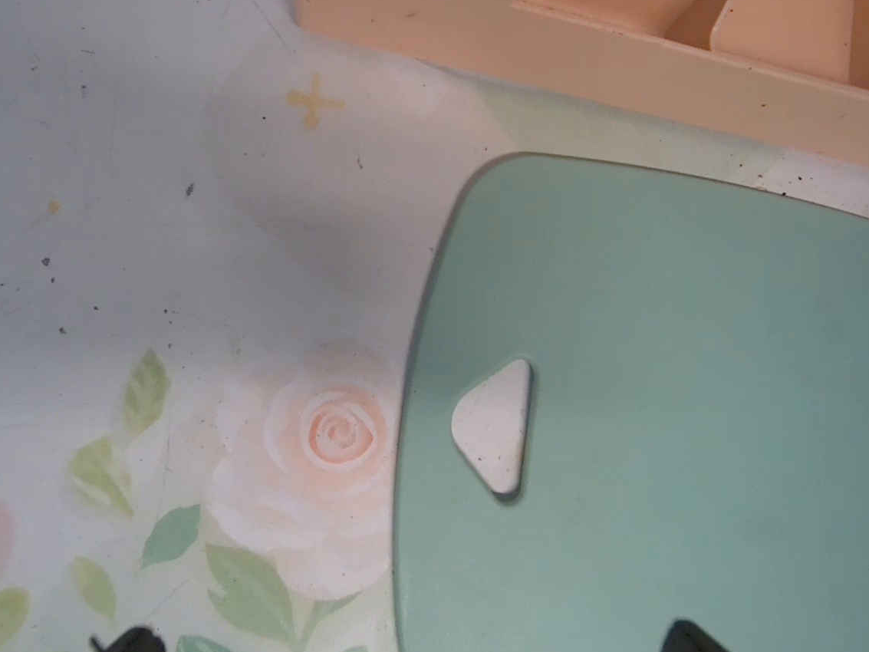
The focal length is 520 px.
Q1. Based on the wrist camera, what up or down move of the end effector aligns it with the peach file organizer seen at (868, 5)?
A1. Shift 4.0 inches up to line up.

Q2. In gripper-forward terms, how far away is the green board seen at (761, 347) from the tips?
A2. 6.0 inches more.

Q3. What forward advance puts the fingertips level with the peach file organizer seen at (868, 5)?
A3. 7.7 inches forward.

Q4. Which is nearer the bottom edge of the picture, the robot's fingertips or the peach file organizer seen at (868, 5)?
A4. The robot's fingertips are nearer the bottom of the picture than the peach file organizer seen at (868, 5).

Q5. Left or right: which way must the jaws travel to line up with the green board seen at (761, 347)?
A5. Right, I think.

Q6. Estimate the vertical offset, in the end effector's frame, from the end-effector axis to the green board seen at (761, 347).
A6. Go 1.4 inches down.

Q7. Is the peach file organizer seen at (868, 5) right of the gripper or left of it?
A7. Should be right.

